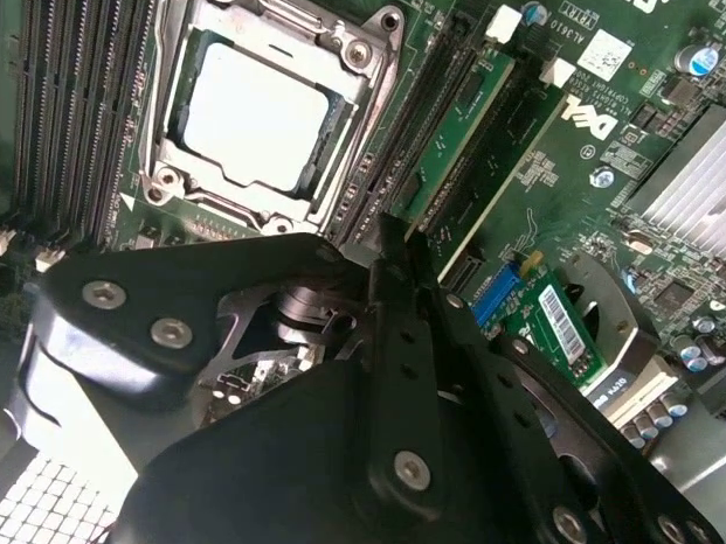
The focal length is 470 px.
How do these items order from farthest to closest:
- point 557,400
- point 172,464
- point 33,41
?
point 33,41, point 557,400, point 172,464

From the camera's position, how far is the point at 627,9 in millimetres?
140

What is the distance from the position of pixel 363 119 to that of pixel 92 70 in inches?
3.76

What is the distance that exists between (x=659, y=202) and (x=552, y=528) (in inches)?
5.37

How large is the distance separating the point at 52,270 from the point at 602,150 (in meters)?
0.17

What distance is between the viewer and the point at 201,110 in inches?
6.18

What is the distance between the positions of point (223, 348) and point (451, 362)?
0.167 ft

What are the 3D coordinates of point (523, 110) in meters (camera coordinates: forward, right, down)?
(0.145, 0.050, -0.051)

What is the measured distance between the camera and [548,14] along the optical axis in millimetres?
142

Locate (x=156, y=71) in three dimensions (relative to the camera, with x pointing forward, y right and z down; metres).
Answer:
(0.156, -0.071, -0.068)

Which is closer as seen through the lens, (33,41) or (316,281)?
(316,281)

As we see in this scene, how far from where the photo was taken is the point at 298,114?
6.15 inches

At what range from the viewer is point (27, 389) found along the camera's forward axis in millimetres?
78

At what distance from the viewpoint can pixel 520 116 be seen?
0.14 metres

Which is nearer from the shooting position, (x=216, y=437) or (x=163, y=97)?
(x=216, y=437)

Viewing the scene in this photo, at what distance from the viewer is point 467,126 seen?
0.488ft

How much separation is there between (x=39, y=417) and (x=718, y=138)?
197 millimetres

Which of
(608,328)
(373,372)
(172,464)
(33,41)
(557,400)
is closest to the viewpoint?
(172,464)

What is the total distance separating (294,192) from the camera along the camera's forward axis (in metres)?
0.17

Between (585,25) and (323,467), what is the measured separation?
5.94 inches

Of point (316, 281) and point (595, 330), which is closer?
point (316, 281)

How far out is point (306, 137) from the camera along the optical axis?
0.16 meters

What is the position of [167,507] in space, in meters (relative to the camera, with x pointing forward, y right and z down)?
(0.054, -0.023, 0.028)
